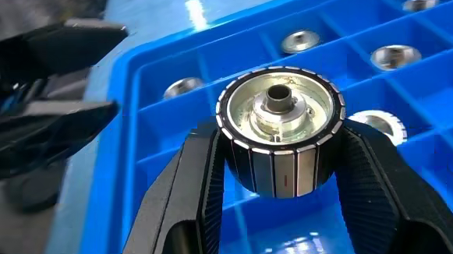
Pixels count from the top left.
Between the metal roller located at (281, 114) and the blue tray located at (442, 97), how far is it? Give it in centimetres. 17.2 centimetres
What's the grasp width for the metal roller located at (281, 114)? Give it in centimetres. 3.1 centimetres
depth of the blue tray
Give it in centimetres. 20.4 centimetres
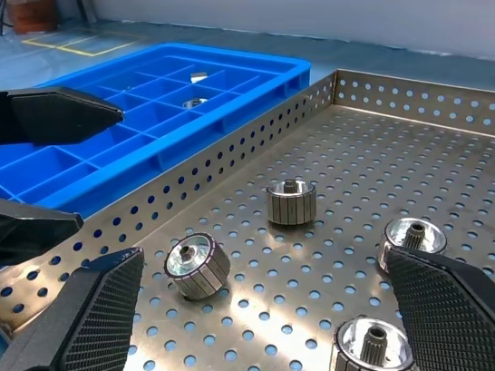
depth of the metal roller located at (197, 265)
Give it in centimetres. 21.9 centimetres
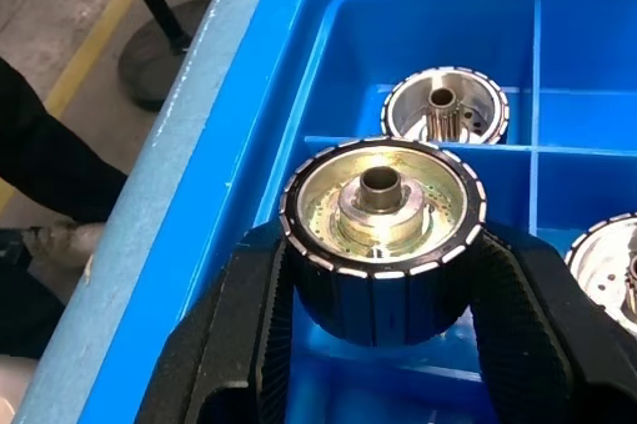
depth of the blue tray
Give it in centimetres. 14.5 centimetres
